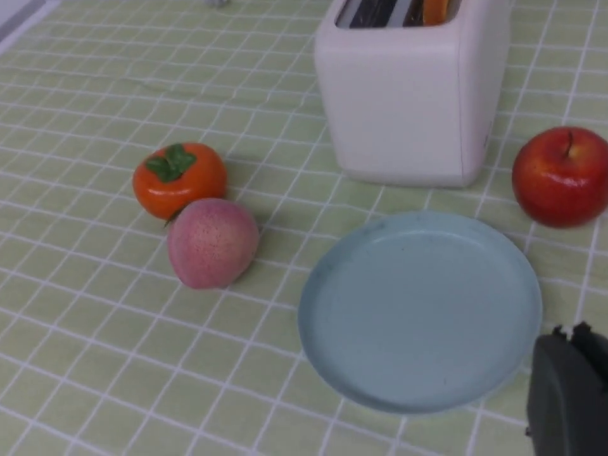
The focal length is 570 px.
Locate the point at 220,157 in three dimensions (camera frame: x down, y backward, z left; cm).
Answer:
(-8.0, -65.8, 9.3)

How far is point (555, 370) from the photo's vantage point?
0.093 metres

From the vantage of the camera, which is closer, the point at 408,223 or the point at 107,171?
the point at 408,223

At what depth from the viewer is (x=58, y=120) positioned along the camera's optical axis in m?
0.816

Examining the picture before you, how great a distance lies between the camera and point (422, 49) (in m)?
0.405

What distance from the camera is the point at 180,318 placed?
52.4cm

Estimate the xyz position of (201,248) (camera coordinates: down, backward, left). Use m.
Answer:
(0.017, -0.485, 0.085)

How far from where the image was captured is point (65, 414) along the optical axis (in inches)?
19.46

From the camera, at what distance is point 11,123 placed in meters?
0.849

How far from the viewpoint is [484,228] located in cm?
47.1

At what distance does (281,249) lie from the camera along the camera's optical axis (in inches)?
21.28

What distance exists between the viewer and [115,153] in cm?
72.4

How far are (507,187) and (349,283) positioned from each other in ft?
0.550

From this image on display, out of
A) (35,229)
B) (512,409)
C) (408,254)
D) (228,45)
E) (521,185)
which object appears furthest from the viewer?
(228,45)

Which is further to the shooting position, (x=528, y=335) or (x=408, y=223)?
(x=408, y=223)

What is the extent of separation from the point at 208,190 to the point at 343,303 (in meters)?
0.182

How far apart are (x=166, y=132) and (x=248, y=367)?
0.364 m

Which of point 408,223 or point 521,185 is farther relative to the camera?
point 408,223

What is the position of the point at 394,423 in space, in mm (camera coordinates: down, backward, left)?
(139, -402, -64)

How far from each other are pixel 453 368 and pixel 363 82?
0.225m

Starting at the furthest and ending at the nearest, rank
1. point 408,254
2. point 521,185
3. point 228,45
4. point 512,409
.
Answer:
1. point 228,45
2. point 408,254
3. point 521,185
4. point 512,409

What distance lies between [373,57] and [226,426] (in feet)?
0.976

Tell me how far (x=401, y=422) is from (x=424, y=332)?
2.79 inches
